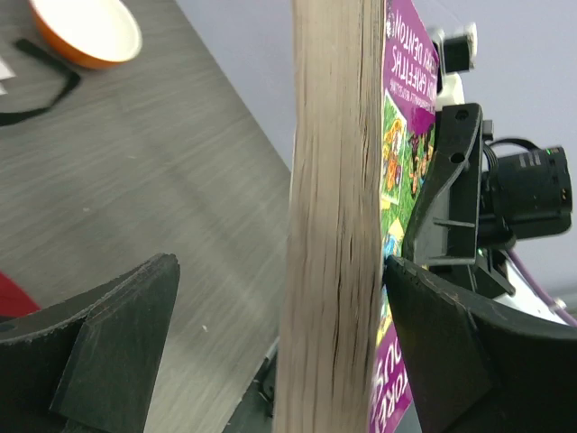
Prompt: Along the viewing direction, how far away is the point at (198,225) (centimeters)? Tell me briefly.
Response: The camera sees the point at (198,225) at a depth of 48.7cm.

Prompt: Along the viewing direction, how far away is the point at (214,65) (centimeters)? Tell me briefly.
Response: The camera sees the point at (214,65) at a depth of 63.7cm.

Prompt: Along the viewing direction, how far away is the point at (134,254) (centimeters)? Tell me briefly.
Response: The camera sees the point at (134,254) at a depth of 40.4cm.

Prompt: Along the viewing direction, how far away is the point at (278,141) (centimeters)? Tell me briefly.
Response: The camera sees the point at (278,141) at a depth of 70.1cm.

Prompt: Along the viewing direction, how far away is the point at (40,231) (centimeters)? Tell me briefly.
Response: The camera sees the point at (40,231) at a depth of 34.1cm.

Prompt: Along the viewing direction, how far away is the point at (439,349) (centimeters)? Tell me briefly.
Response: The camera sees the point at (439,349) at a depth of 9.8cm.

